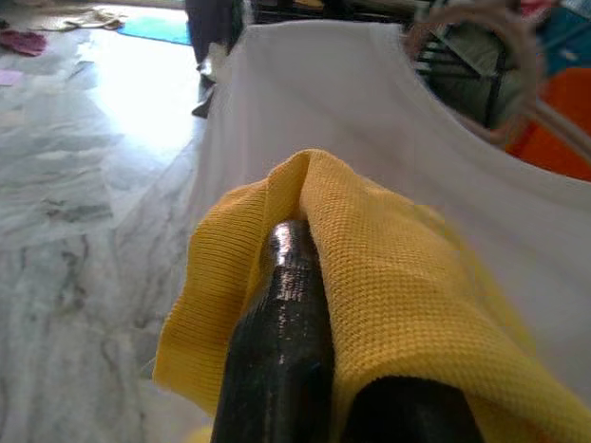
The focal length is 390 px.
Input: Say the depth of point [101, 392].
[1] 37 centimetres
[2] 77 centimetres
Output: 2
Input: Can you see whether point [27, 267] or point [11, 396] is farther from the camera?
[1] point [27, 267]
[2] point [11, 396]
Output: 1
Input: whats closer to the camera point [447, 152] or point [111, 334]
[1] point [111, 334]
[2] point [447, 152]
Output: 2
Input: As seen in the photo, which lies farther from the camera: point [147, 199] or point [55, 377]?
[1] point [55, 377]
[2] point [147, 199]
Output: 2
